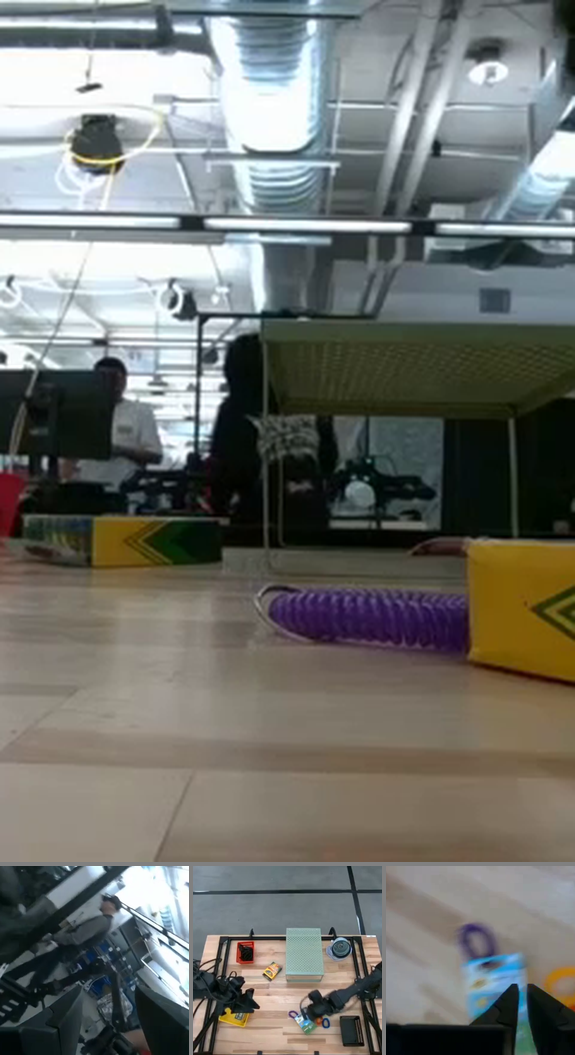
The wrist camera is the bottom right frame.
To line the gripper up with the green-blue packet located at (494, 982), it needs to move 0.024 meters left.
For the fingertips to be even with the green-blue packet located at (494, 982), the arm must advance 0.077 meters.
